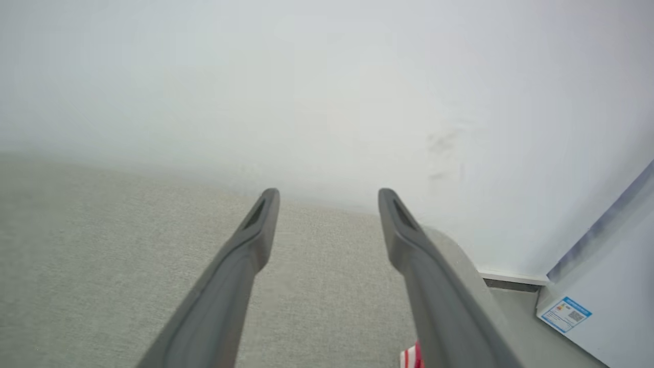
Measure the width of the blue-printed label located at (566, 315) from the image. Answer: 7.0 cm.
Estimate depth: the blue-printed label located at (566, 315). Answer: 67.3 cm.
